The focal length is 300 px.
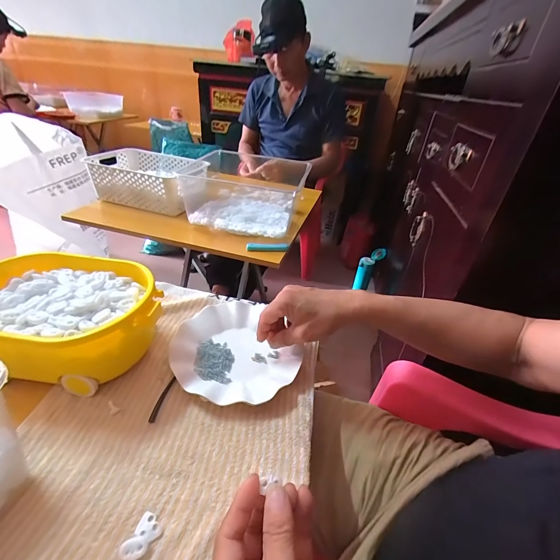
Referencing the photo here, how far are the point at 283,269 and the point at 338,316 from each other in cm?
109.2

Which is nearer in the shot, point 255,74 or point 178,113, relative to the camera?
point 255,74

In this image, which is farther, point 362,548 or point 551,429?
point 551,429

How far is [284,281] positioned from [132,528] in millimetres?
1194

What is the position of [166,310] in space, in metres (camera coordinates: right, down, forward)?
(-0.191, 0.051, 0.506)

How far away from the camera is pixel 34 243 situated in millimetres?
1252

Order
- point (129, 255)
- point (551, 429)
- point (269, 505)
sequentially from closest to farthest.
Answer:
1. point (269, 505)
2. point (551, 429)
3. point (129, 255)

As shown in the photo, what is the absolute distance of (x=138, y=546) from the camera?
0.256m

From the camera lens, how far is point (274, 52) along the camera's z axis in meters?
1.035

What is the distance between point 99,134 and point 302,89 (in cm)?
185.4

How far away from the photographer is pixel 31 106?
175.1 cm

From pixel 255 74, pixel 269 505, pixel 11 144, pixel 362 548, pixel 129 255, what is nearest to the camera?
pixel 269 505

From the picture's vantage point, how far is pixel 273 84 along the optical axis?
3.911 ft

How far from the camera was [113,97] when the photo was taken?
228.2cm

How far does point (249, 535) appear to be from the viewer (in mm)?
238

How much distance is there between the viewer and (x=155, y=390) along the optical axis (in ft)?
1.256

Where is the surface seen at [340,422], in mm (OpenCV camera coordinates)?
(84, 200, 423)

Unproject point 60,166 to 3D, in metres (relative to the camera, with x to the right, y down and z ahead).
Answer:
(-0.809, -0.418, 1.113)

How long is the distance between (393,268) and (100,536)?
1341 mm

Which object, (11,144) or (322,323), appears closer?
(322,323)

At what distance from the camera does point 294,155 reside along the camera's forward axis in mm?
1358

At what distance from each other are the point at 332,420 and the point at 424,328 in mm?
179

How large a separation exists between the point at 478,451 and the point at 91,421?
1.573ft
